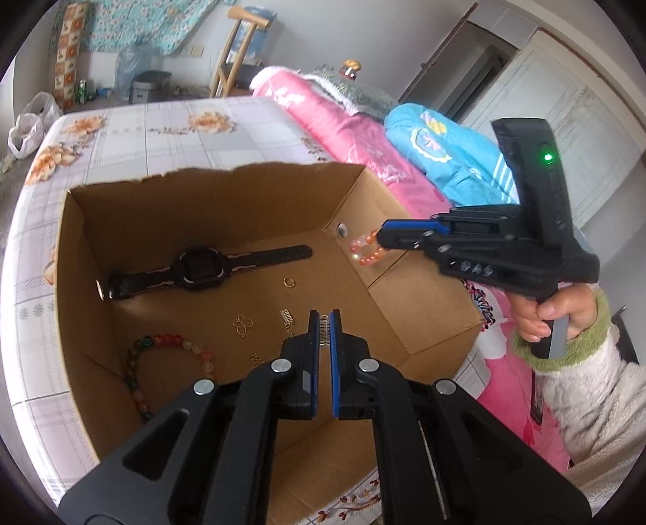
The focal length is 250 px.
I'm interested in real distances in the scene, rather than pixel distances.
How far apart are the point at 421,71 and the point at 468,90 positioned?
3.718 feet

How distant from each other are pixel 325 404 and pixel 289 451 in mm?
59

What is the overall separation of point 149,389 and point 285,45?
7.530ft

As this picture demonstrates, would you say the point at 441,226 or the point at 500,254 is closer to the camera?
the point at 500,254

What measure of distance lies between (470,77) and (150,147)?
12.523 ft

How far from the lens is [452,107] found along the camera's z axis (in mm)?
2548

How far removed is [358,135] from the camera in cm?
56.1

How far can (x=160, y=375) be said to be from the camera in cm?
15.6

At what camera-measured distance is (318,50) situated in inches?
62.99

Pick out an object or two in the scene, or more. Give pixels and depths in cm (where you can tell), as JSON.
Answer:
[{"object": "cardboard box", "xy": [210, 189], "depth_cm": 18.3}, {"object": "tiny spring clasp", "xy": [324, 331]}]

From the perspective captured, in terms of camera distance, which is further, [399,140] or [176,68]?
[176,68]

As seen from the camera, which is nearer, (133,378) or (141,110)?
(133,378)

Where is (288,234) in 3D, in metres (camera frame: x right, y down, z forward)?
(-0.047, -0.030, 0.311)

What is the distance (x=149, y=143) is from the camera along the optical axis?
0.298 m

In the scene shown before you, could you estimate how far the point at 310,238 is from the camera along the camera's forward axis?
0.327m

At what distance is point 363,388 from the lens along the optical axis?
0.072 m

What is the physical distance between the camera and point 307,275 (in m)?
0.290

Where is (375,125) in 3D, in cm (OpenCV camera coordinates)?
(16.6, -43.3, 72.2)
